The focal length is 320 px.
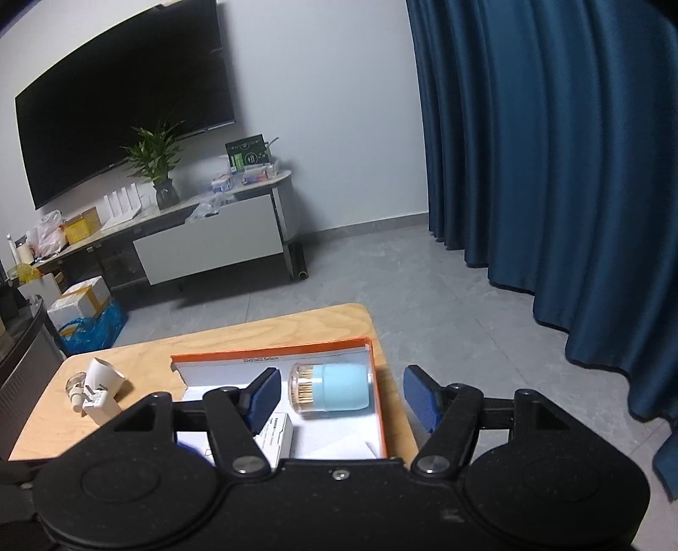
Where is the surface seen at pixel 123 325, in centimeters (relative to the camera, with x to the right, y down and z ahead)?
(-100.2, 12.1, 119.5)

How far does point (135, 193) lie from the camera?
123.1 centimetres

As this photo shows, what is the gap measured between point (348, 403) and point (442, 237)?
4.228 ft

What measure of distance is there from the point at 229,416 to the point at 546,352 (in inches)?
35.25

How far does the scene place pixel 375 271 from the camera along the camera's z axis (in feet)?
4.166

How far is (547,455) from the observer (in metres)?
0.051

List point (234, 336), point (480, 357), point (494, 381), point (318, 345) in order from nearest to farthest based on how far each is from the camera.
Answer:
point (318, 345), point (234, 336), point (494, 381), point (480, 357)

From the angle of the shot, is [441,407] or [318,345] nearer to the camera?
[441,407]

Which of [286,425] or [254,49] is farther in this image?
[254,49]

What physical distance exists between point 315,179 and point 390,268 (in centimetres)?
57.6

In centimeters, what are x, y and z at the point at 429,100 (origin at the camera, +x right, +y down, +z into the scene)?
(36.5, -82.5, 109.0)

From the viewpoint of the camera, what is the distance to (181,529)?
3.5 cm

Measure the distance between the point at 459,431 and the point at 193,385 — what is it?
32.7cm

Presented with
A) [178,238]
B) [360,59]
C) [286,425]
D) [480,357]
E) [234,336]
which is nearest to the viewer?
[286,425]

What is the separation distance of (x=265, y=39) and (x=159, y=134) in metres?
0.642

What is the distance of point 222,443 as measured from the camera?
0.063 m

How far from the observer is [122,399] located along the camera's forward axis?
0.315 m

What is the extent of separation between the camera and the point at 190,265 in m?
1.084

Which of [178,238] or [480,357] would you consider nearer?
[480,357]

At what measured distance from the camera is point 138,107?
102.6 centimetres

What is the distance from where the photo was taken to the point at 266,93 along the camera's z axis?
118.3 centimetres

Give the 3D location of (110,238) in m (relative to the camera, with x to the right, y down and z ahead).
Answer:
(-1.003, -0.262, 1.081)

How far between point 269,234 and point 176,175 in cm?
69.3
